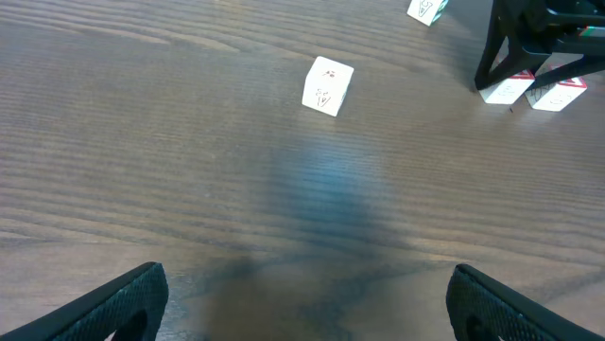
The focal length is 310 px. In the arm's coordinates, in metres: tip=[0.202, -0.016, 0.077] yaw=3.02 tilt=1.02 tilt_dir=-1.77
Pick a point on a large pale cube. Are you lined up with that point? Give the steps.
Large pale cube: at (549, 98)
Where the gripper would land, going straight down: (281, 317)
Error right in the picture ≈ 0.235 m
Error up in the picture ≈ 0.185 m
Picture right, in the arm's axes = (cos(yaw), sin(yaw)) = (cos(3.02), sin(3.02)) = (-0.993, 0.121)
Picture up, in the arm's axes = (-sin(yaw), cos(yaw)) = (-0.121, -0.993)
Move = error right × picture right + error up × picture up = 0.235 × (-0.993, 0.121) + 0.185 × (-0.121, -0.993) = (-0.256, -0.155) m
New position = tip + move = (0.202, -0.016) + (-0.256, -0.155) = (-0.054, -0.171) m
Length of the move = √((-0.256)² + (-0.155)²) = 0.299 m
Lined up (within 0.02 m)? 0.299 ≥ 0.02, so no
